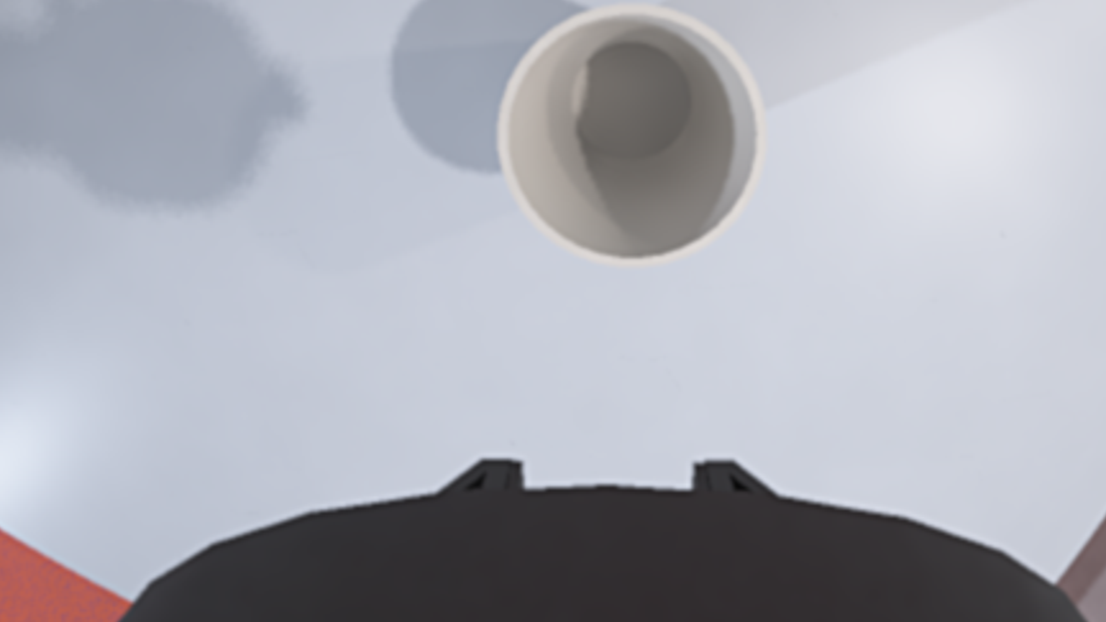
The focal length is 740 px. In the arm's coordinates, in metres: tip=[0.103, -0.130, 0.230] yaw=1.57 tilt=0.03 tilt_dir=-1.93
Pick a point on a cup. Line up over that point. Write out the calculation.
Cup: at (633, 136)
Going straight down, the gripper lands at: (623, 157)
Offset right in the image ≈ 0.005 m
Offset up in the image ≈ 0.008 m
Image right, in the arm's axes = (cos(yaw), sin(yaw)) = (cos(1.57), sin(1.57)) = (0.001, 1.000)
Image up, in the arm's axes = (-sin(yaw), cos(yaw)) = (-1.000, 0.001)
Move = offset right * image right + offset up * image up = 0.005 * (0.001, 1.000) + 0.008 * (-1.000, 0.001) = (-0.008, 0.005) m
Goal = tip + move = (0.103, -0.130) + (-0.008, 0.005) = (0.095, -0.125) m
Distance to move = sqrt((-0.008)^2 + 0.005^2) = 0.009 m
Already lined up (within 0.02 m)? 0.009 < 0.02, so yes
